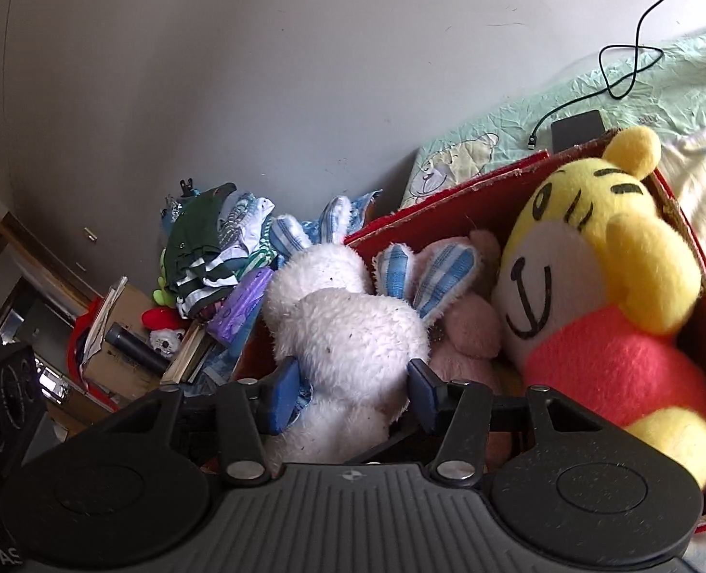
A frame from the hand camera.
Q1. So how far away from us is the white rabbit at (x=351, y=336) in this picture? (Unit: centimetres) Leave out the unit.
A1. 13.5

Q2. Can you tell if the red box at (x=448, y=201) is more than 14 cm away from the camera?
A2. yes

Q3. Tell me the distance between the camera and the point at (x=132, y=51). (Unit: centimetres) Leave out the unit.
A3. 58.9

Q4. distance camera the point at (x=170, y=316)
(Unit: centimetres) Leave out the unit.
A4. 92.6

